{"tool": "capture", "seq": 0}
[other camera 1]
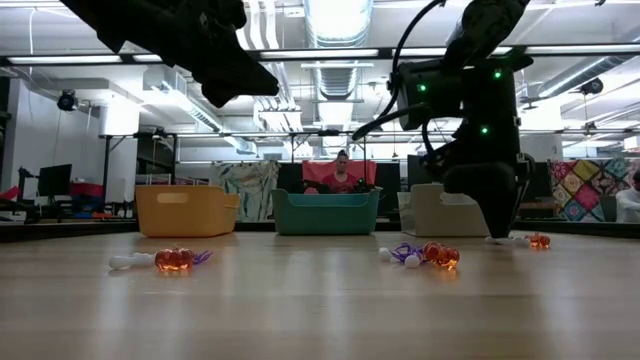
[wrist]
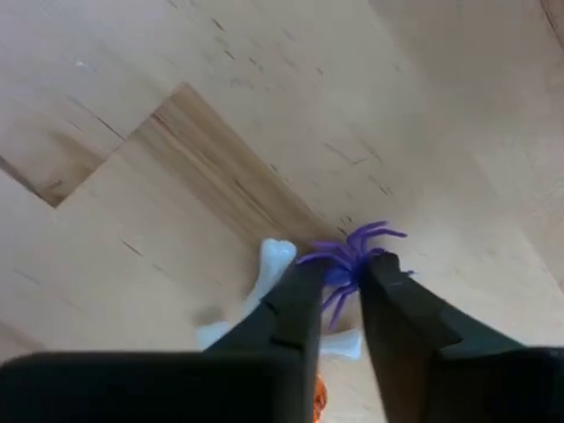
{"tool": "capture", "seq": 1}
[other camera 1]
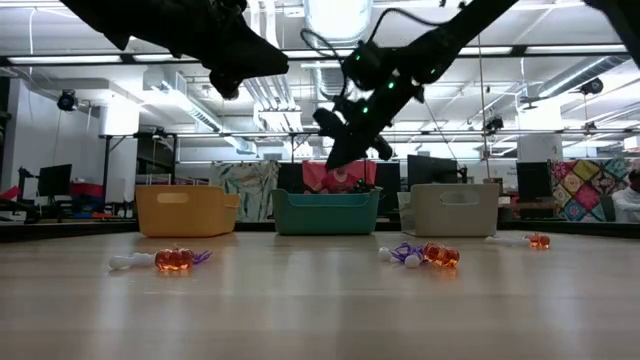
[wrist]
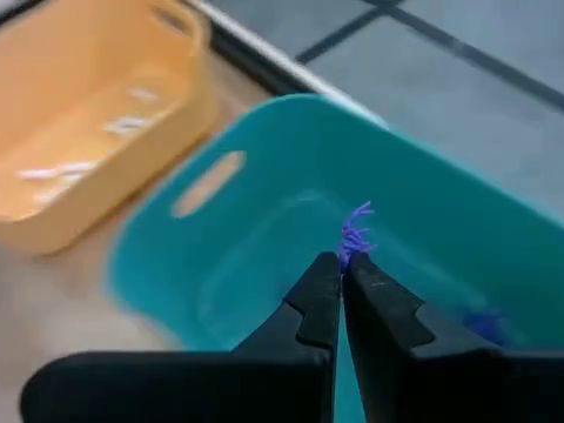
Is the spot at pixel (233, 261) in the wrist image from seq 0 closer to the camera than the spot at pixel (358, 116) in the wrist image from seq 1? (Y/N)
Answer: Y
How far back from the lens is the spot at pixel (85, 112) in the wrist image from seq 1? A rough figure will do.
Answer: Approx. 35 cm
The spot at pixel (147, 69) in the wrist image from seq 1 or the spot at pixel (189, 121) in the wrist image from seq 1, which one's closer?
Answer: The spot at pixel (189, 121) in the wrist image from seq 1
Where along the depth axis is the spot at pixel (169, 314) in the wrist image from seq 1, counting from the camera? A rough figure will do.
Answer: Approx. 21 cm
